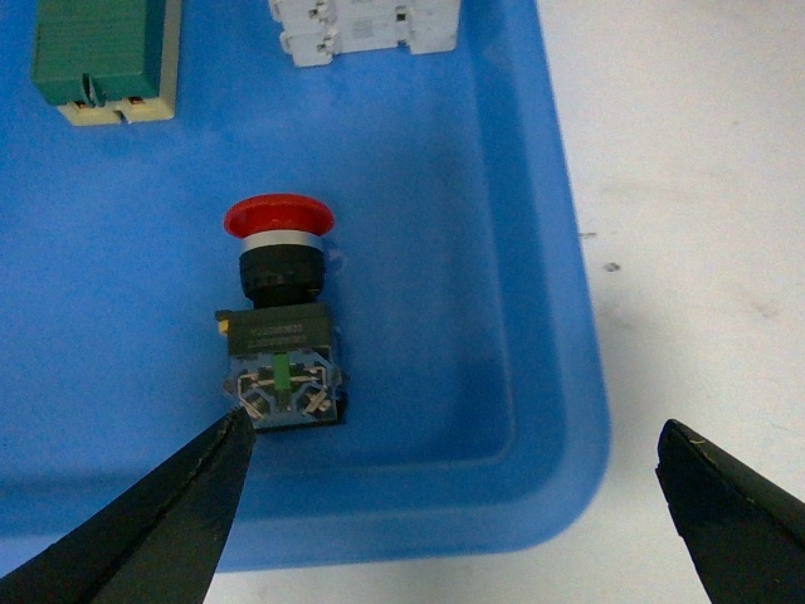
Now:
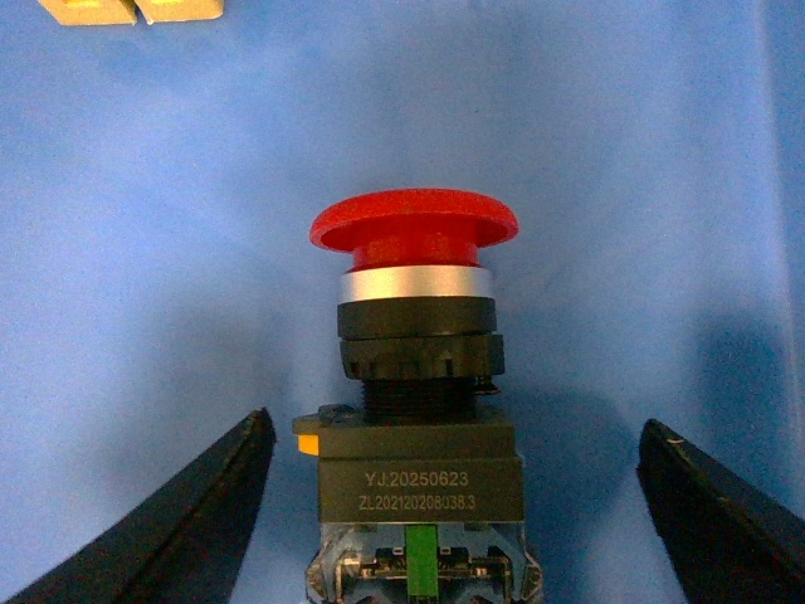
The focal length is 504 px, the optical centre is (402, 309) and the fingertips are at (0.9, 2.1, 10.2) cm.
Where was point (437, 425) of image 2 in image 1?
[287, 306]
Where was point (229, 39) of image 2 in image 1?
[178, 130]
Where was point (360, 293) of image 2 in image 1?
[248, 247]
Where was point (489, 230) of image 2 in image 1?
[315, 215]
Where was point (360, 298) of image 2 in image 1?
[248, 249]
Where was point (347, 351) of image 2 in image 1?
[243, 279]
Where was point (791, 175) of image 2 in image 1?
[495, 197]
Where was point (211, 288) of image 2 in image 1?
[168, 266]
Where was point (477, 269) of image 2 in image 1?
[309, 233]
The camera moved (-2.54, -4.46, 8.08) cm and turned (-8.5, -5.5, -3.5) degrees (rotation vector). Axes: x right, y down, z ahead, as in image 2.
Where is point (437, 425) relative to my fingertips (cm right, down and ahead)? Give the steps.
Same point in image 1: (287, 306)
Lens distortion: small
Corrected for the turn = (287, 306) rotated by (8.5, 5.5, 3.5) degrees = (339, 226)
Disparity in y = 226 − 425 = -199 px
Pixels from centre = 226 − 309 = -83 px
Depth = (focal length × move down − pixels from centre × move ahead) / disparity = (504 × (-4.46) − (-83) × 8.08) / (-199) = (-2247.84 − (-670.64)) / (-199) = -1577.2 / (-199) = 7.9 cm
Right of the camera = (x − centre x) × depth / focal length = (437 − 402) × 7.9 / 504 = 0.5 cm
Down from the camera = (y − centre y) × depth / focal length = (425 − 309) × 7.9 / 504 = 1.8 cm
Offset = (right, down, depth) − fingertips = (0.5, 1.8, 7.9) − (0.9, 2.1, 10.2) = (-0.4, -0.3, -2.3) cm
Between the fingers? maybe
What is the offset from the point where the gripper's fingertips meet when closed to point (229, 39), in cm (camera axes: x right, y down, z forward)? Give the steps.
Same point in image 1: (178, 130)
Lens distortion: small
Corrected for the turn = (178, 130) rotated by (8.5, 5.5, 3.5) degrees = (235, 36)
Disparity in x = 235 − 229 = 6 px, too small to triangulate
Estimated depth ≈ 12.2 cm
Right of the camera = (x − centre x) × depth / focal length = (229 − 402) × 12.2 / 504 = -4.2 cm
Down from the camera = (y − centre y) × depth / focal length = (39 − 309) × 12.2 / 504 = -6.5 cm
Offset = (right, down, depth) − fingertips = (-4.2, -6.5, 12.2) − (0.9, 2.1, 10.2) = (-5.1, -8.6, 2.0) cm
Between the fingers? no
